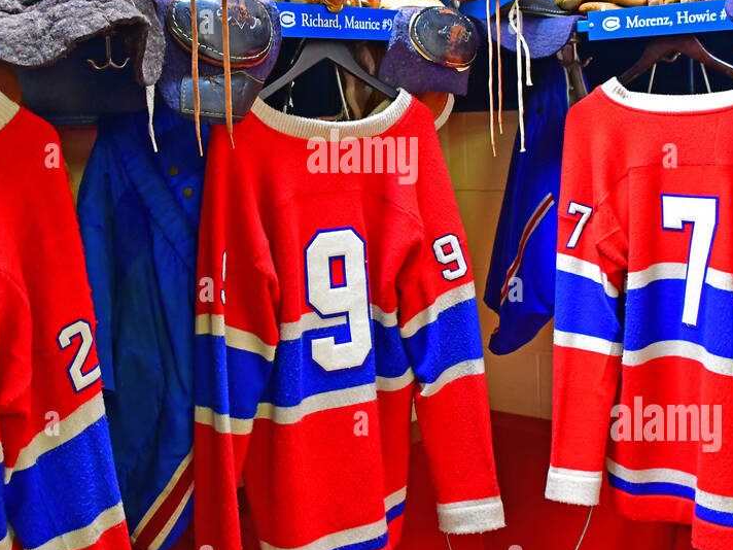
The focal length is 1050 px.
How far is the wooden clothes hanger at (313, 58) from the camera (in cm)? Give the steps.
Edges: (260, 91), (398, 91)
Physical size ≈ 24.0 cm
Apparent size = 398 - 260 = 138 px
Depth = focal length * physical size / apparent size = 1050 * 24.0 / 138 = 182.6 cm
